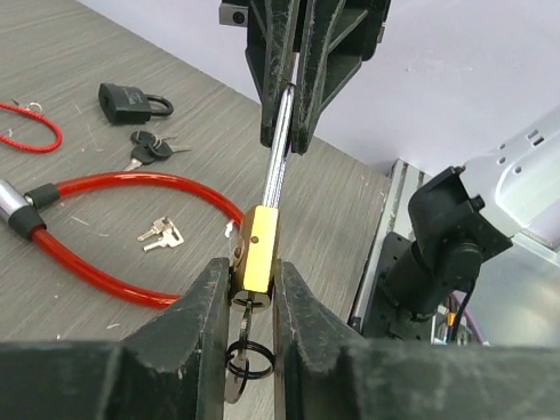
(1) Depth comparison between the surface at <44, 252> and the surface at <186, 313>: which is farther?
1: the surface at <186, 313>
2: the surface at <44, 252>
Solution: 2
(2) Depth comparison between the surface at <298, 25> and the surface at <374, 185>: which is farther?
1: the surface at <374, 185>
2: the surface at <298, 25>
Solution: 1
(3) Depth comparison between the surface at <288, 54> and the surface at <325, 215>: which is farther?
1: the surface at <325, 215>
2: the surface at <288, 54>
Solution: 1
(4) What's the distance from my viewpoint to the surface at <200, 382>?
1: 30 mm
2: 63 mm
Solution: 2
(5) If you stretched a string from the surface at <44, 252> straight to the surface at <298, 25>, how long would it be?
1: 166 mm
2: 304 mm
Solution: 2
(6) Report the point-to-point distance between the surface at <374, 185> and the surface at <288, 54>.
1: 242 mm
2: 112 mm
3: 1125 mm
4: 521 mm
Solution: 4
(7) Not the pixel distance, the real one: how far is the surface at <186, 313> from the surface at <325, 215>?
1: 256 mm
2: 864 mm
3: 471 mm
4: 140 mm
Solution: 3
